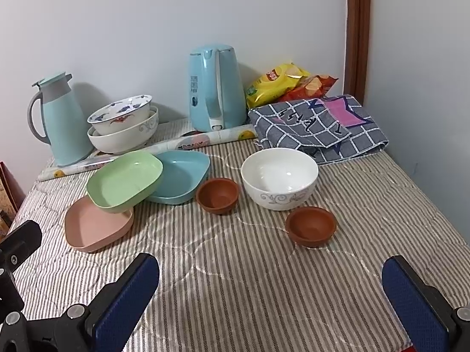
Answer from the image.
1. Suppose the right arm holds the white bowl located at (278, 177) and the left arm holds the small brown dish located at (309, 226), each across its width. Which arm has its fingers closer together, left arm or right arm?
left arm
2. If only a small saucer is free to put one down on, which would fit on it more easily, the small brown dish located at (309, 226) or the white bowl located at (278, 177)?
the small brown dish
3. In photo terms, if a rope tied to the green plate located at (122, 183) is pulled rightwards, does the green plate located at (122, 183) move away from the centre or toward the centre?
toward the centre
